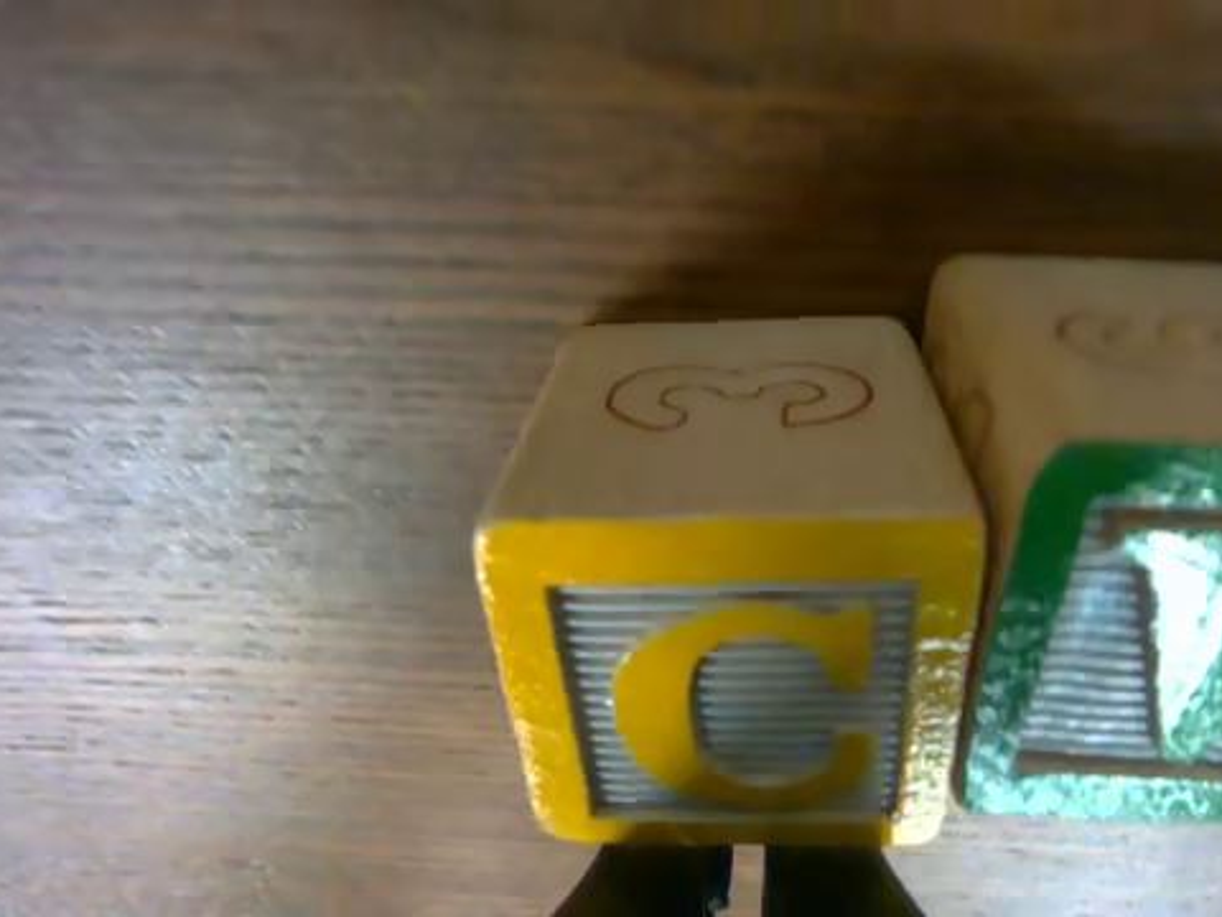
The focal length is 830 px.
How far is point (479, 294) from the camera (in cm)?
7.1
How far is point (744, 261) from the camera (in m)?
0.07
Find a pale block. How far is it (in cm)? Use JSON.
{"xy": [731, 533], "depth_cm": 4.6}
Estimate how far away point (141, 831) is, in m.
0.11
